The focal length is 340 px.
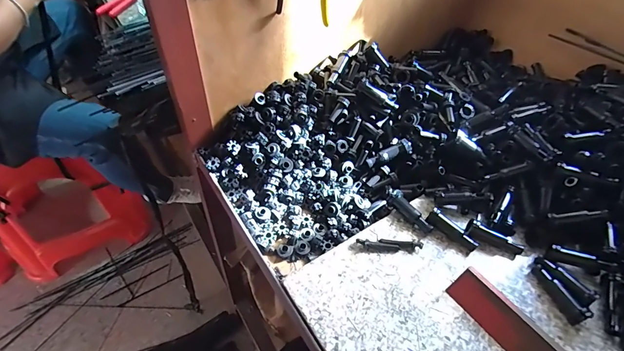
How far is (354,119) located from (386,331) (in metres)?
0.290

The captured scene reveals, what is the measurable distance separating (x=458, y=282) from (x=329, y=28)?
0.392 metres

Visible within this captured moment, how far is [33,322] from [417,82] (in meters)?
1.364

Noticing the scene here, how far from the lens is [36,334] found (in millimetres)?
1086

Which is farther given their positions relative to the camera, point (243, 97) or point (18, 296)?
point (18, 296)

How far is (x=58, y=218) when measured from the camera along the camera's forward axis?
1.398m

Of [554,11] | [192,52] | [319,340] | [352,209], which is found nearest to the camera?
[319,340]

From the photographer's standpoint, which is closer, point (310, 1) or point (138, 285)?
point (310, 1)

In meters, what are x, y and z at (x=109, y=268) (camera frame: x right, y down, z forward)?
(-0.725, 0.335, 1.225)

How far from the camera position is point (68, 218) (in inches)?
54.52

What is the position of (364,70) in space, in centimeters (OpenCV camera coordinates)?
(8.3, -16.7, 54.4)

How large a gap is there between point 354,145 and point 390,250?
6.64 inches

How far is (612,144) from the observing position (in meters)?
0.410

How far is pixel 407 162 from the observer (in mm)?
490

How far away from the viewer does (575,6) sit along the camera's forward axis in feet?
1.824

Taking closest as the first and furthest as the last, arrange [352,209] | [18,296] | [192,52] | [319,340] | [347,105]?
[319,340] → [192,52] → [352,209] → [347,105] → [18,296]

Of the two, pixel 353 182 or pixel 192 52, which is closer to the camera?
pixel 192 52

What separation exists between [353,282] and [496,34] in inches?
22.98

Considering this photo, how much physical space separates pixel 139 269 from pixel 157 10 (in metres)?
1.111

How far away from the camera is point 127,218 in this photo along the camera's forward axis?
1.217 meters

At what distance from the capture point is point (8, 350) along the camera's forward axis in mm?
1054

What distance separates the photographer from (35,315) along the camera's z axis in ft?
3.675

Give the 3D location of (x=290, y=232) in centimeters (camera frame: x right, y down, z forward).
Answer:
(-2.7, 7.3, 43.3)
